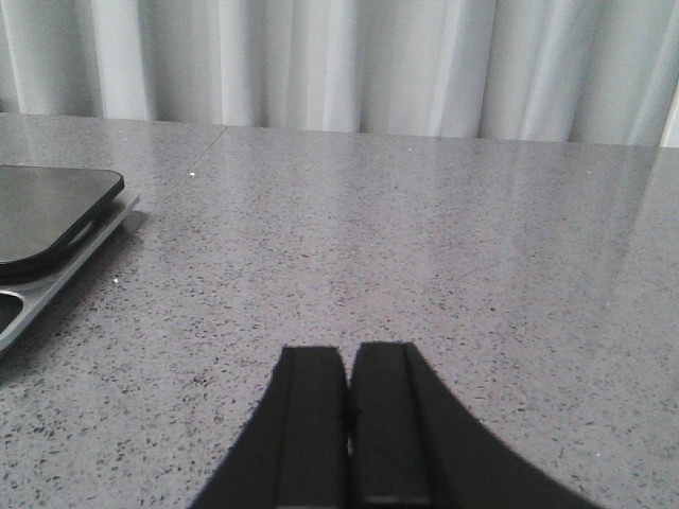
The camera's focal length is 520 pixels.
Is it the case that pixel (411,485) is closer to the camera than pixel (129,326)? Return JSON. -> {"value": true}
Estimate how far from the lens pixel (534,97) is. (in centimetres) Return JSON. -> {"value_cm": 67.1}
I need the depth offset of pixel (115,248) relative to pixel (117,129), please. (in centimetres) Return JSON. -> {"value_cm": -27.4}
